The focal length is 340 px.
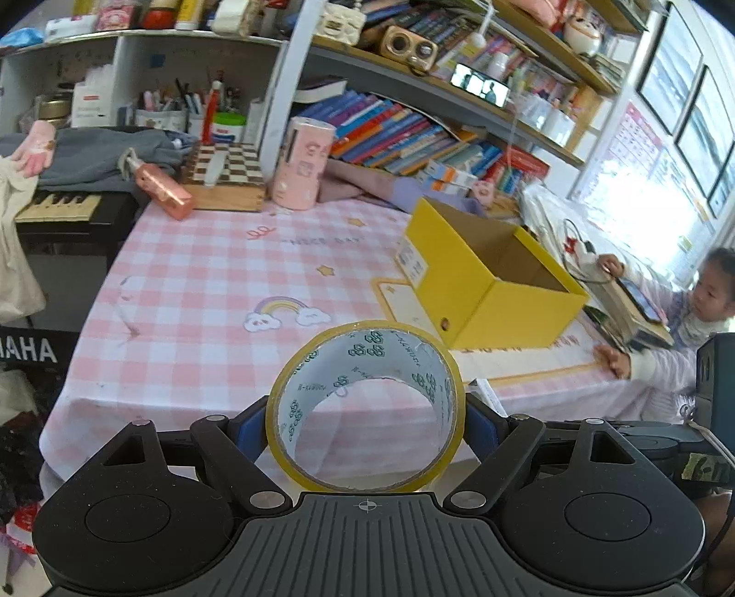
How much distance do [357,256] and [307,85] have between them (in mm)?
444

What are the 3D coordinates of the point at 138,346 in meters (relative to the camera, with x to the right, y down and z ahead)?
(-0.221, 0.028, 0.275)

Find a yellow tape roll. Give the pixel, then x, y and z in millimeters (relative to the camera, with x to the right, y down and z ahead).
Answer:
(303, 368), at (-27, 21, 140)

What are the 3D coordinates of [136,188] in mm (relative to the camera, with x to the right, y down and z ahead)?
(-368, -203, 423)

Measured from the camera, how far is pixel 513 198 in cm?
94.8

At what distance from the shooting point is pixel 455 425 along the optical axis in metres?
0.118

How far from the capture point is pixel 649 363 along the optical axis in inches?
21.23

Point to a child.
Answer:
(689, 322)

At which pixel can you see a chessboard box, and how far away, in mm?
[225, 179], 496 mm

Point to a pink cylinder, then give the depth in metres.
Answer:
(301, 163), 0.533 metres

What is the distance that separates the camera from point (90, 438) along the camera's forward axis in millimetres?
232

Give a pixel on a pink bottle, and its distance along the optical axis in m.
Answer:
[161,186], 0.417 m

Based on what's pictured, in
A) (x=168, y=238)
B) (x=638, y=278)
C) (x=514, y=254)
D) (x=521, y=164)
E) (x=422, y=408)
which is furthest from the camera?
(x=521, y=164)

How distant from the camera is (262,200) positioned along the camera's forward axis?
52.7cm

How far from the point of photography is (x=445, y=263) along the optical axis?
44.4 cm

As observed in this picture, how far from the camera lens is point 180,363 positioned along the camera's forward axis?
0.927ft

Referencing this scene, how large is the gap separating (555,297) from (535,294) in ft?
0.162

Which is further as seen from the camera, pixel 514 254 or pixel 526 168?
pixel 526 168

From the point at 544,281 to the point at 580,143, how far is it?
0.747 m

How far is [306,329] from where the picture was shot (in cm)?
37.5

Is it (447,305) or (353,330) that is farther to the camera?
(447,305)

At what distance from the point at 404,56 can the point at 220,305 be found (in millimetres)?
649
